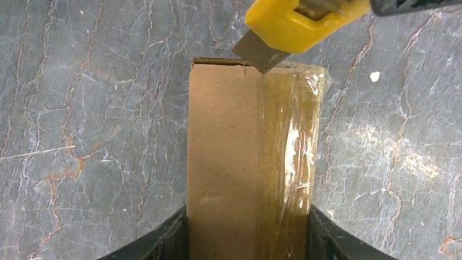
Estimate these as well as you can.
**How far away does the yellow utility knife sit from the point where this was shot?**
about 0.080 meters

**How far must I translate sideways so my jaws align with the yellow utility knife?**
0.012 meters right

